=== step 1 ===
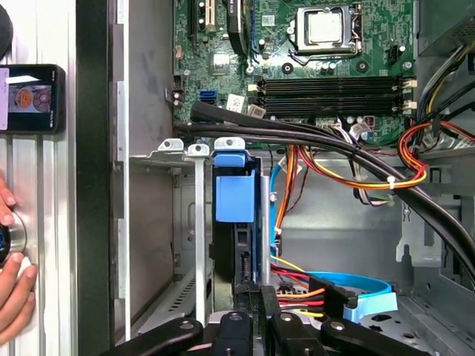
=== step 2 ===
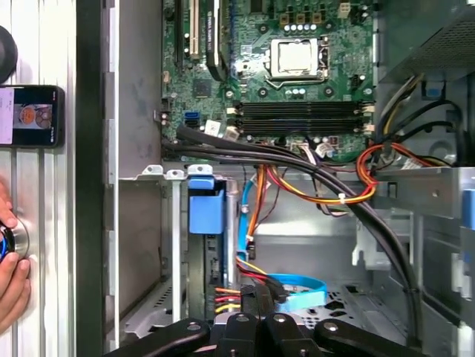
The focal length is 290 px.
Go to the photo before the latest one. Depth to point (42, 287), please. That's 0.35 m.
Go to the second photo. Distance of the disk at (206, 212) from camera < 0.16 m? no
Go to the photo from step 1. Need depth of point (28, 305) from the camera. Approximately 0.34 m.
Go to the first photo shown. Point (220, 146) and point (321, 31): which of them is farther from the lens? Point (321, 31), I'd say.
